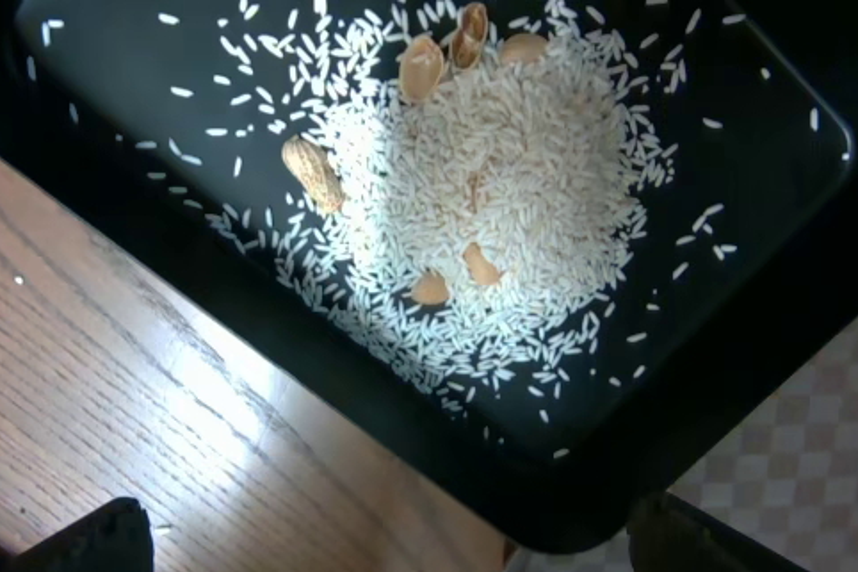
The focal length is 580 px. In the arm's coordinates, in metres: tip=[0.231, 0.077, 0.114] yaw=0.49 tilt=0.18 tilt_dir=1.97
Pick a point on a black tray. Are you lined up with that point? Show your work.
Black tray: pixel (835, 221)
Going straight down, the gripper lands at: (379, 322)
Error right in the picture ~ 0.156 m
Error up in the picture ~ 0.039 m
Picture right, in the arm's axes = (cos(yaw), sin(yaw)) = (cos(0.49), sin(0.49)) = (0.882, 0.471)
Picture up, in the arm's axes = (-sin(yaw), cos(yaw)) = (-0.471, 0.882)
Move = error right * picture right + error up * picture up = 0.156 * (0.882, 0.471) + 0.039 * (-0.471, 0.882) = (0.119, 0.108) m
Goal = tip + move = (0.231, 0.077) + (0.119, 0.108) = (0.350, 0.185) m
Distance to move = sqrt(0.119**2 + 0.108**2) = 0.161 m
Lined up (within 0.02 m)? 0.161 >= 0.02, so no
